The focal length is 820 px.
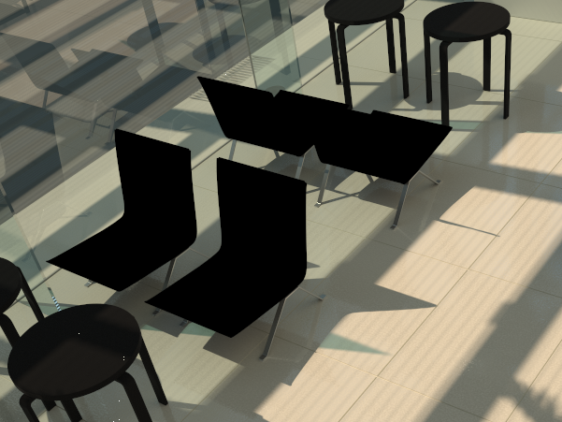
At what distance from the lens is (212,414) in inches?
184

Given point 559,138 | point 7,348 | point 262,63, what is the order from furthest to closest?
point 262,63, point 559,138, point 7,348

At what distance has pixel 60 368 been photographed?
408cm

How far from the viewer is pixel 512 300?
5.08 metres

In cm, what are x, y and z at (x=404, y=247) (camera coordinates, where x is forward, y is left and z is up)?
(572, -86, -25)

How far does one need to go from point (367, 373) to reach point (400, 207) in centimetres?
157

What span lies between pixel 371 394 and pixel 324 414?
308 millimetres

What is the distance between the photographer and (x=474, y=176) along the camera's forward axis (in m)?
6.32

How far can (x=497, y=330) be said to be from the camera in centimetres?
487

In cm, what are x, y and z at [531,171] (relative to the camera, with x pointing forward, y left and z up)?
(625, -190, 30)

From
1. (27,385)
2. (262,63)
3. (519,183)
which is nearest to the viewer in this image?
(27,385)

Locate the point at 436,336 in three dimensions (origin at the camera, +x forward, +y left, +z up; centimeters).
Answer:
(493, -95, -76)

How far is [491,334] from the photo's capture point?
4.86 m

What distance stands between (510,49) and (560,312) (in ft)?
8.37

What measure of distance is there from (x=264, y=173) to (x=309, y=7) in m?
3.16

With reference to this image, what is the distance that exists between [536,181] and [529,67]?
1.87m

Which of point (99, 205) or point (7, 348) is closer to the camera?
point (7, 348)

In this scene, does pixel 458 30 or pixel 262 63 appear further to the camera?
pixel 262 63

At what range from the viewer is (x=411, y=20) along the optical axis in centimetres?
889

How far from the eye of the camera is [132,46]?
20.7ft

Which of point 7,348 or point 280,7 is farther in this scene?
point 280,7

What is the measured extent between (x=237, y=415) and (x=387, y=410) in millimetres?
873

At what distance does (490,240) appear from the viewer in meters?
5.64
